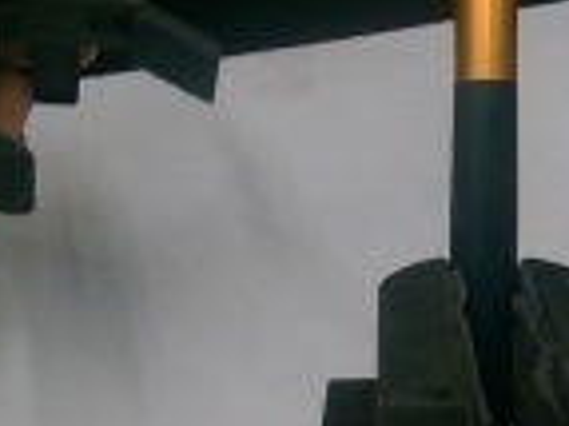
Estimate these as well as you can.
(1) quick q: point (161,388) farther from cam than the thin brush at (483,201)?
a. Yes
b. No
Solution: a
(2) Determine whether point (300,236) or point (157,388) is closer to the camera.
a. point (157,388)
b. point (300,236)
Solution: a
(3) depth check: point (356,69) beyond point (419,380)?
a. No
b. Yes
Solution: b
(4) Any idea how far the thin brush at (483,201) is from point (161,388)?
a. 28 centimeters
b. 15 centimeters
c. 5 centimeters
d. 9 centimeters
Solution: a
